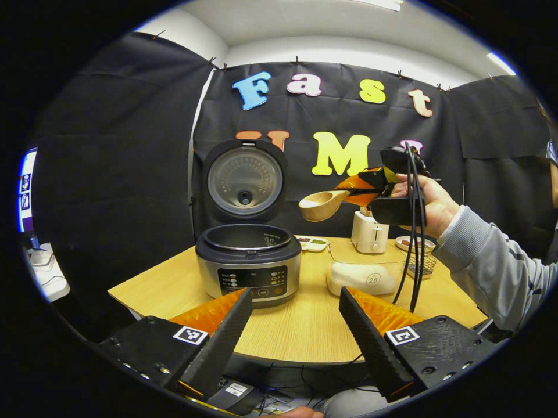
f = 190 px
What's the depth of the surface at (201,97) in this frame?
The surface at (201,97) sits about 97.0 centimeters away.
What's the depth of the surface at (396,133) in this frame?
The surface at (396,133) sits about 85.0 centimeters away.
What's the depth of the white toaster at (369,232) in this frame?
The white toaster at (369,232) sits about 62.3 centimeters away.
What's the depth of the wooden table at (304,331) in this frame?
The wooden table at (304,331) sits about 26.0 centimeters away.
